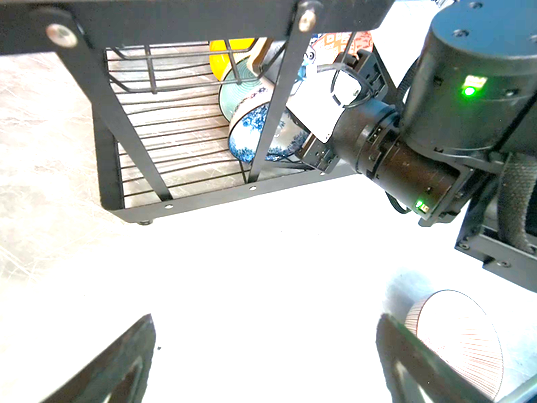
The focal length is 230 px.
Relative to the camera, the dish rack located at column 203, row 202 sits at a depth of 272 mm.
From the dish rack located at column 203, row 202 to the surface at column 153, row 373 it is 184 mm.
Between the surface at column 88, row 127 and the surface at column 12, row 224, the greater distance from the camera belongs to the surface at column 88, row 127.
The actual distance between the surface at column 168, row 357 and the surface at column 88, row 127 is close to 298 mm.
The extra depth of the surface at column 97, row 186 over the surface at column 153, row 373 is 39 mm.
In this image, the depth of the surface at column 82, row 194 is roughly 288 mm.
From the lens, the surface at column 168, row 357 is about 262 mm away.
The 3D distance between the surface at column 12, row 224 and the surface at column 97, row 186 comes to 92 mm.
